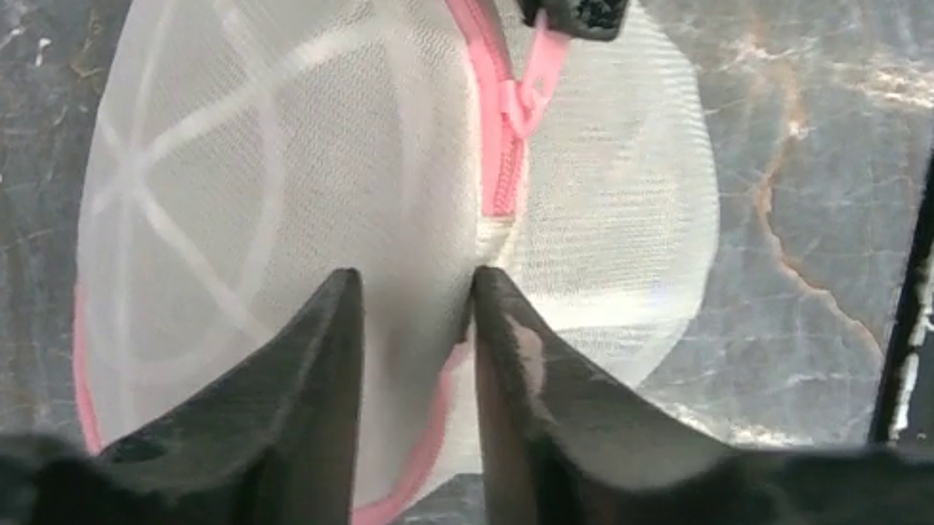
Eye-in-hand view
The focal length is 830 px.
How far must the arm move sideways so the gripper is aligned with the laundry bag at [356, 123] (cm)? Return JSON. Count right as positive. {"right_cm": -1.1}
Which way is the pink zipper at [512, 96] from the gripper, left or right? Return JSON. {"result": "right"}
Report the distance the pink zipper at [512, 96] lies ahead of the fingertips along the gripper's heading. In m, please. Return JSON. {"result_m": 0.022}
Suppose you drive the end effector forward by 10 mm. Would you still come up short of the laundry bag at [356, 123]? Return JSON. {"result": true}
